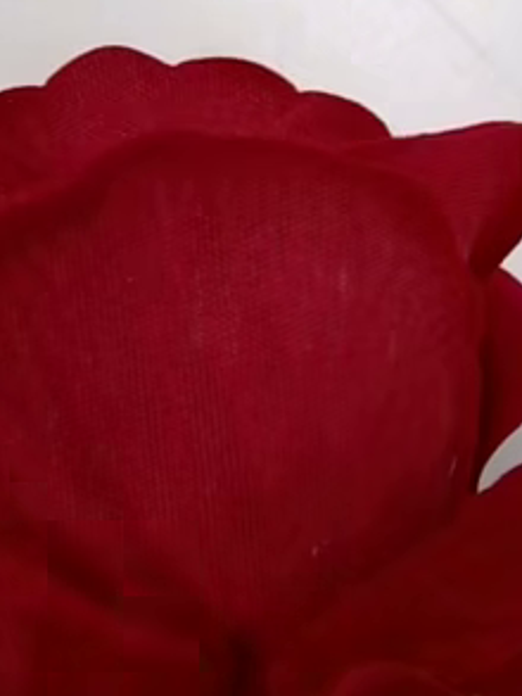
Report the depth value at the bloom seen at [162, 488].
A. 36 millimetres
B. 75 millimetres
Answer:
B.
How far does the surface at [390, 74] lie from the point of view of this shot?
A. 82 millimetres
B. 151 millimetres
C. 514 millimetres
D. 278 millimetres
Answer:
B.
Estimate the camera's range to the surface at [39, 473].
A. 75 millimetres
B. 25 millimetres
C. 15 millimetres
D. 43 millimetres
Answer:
A.
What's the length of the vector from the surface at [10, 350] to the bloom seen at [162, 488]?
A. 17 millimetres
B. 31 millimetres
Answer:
A.
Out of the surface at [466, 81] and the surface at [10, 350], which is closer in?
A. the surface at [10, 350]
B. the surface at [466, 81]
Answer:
A.
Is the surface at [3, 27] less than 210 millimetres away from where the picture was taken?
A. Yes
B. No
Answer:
A.
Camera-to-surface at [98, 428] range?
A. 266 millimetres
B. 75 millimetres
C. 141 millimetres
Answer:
B.
